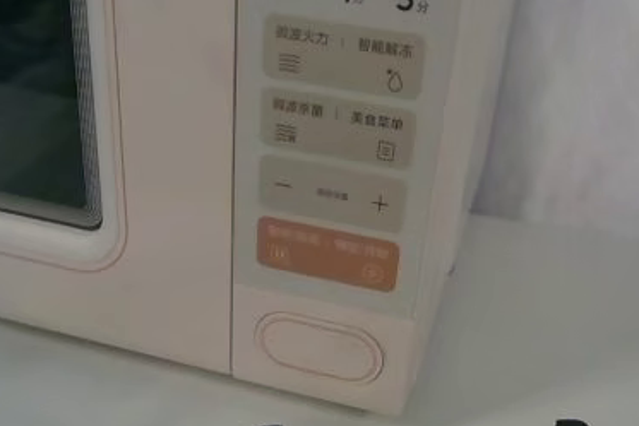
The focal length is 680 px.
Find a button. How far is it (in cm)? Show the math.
Pixel: (298, 343)
Endpoints: (255, 331), (383, 363)
Size in the image = √((383 - 255)² + (363 - 331)²) = 132 px
Real size ≈ 5.8 cm
Distance from the camera = focal length · real size / size in the image = 680 · 5.8 / 132 = 29.9 cm
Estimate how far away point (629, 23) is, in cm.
54.5
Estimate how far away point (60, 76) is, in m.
0.273
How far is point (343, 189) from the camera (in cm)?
25.8
